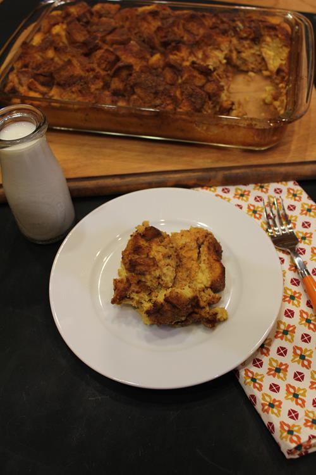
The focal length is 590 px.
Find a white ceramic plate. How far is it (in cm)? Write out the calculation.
Pixel: (127, 329)
Opposite edges: (51, 300), (280, 283)
Span in the image = sqrt((280 - 51)^2 + (300 - 283)^2) = 230 px
Real span: about 18.5 cm
Depth = focal length * real span / span in the image = 590 * 18.5 / 230 = 47.5 cm
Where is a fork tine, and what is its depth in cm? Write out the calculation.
Pixel: (267, 220)
Opposite edges: (262, 198), (271, 237)
Span in the image = sqrt((271 - 262)^2 + (237 - 198)^2) = 40 px
Real span: about 3.6 cm
Depth = focal length * real span / span in the image = 590 * 3.6 / 40 = 53.1 cm
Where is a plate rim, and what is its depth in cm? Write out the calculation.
Pixel: (124, 198)
Opposite edges: (58, 249), (272, 325)
Span in the image = sqrt((272 - 58)^2 + (325 - 249)^2) = 227 px
Real span: about 20.2 cm
Depth = focal length * real span / span in the image = 590 * 20.2 / 227 = 52.5 cm
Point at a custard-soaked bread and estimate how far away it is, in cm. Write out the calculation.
Pixel: (151, 57)
Opposite edges: (18, 57), (288, 57)
Span in the image = 288 - 18 = 270 px
Real span: about 29.9 cm
Depth = focal length * real span / span in the image = 590 * 29.9 / 270 = 65.3 cm
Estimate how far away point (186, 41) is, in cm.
65.9
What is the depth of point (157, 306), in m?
0.452
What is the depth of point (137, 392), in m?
0.456
